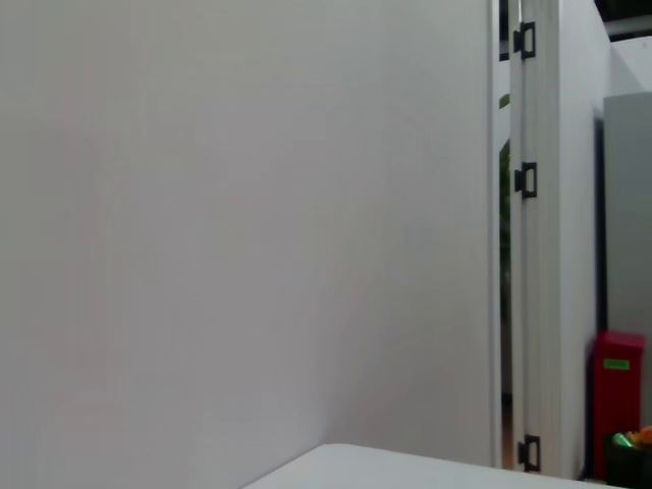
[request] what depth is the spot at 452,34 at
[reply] 118.6 centimeters from the camera.
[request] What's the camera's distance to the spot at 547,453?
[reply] Roughly 212.7 centimeters from the viewpoint.
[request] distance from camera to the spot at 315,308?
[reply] 74.0 centimeters.
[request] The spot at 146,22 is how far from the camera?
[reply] Estimated at 51.4 centimeters.
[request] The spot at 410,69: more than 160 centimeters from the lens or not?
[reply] No.
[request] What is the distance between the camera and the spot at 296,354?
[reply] That's 70.5 centimeters.
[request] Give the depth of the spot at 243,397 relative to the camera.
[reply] 62.0 centimeters or so.
